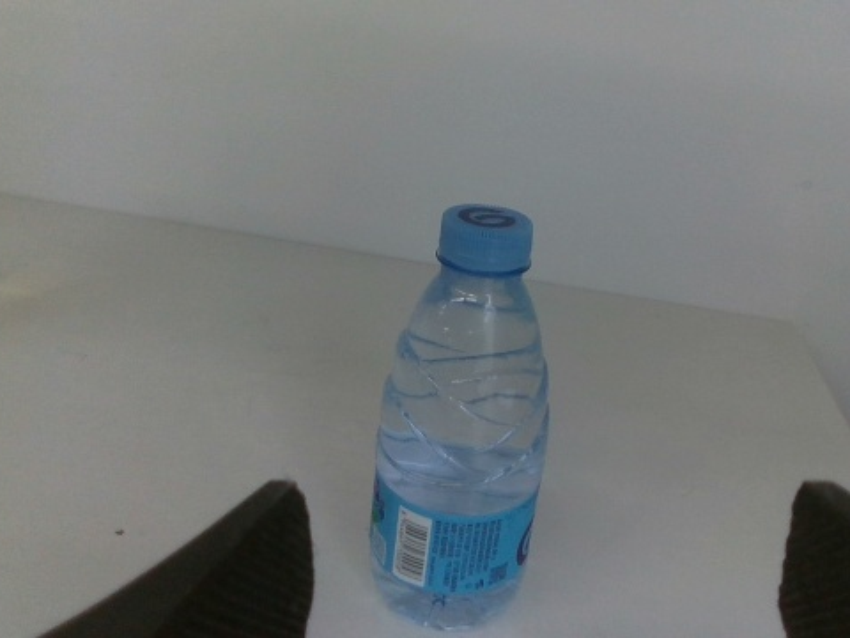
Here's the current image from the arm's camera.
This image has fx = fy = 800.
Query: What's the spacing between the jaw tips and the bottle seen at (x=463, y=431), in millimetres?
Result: 159
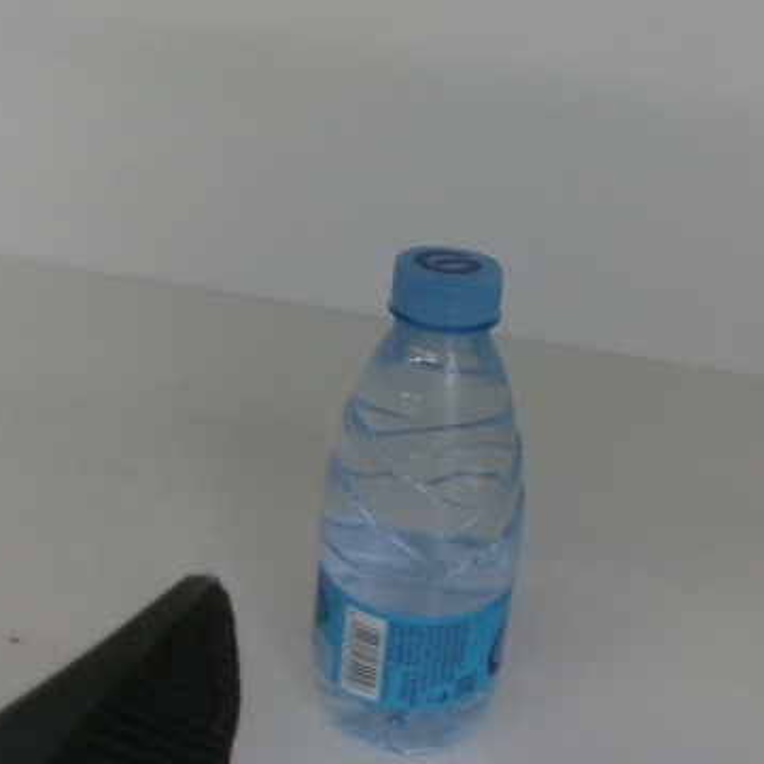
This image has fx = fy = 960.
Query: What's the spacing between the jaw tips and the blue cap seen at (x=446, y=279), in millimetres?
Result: 161
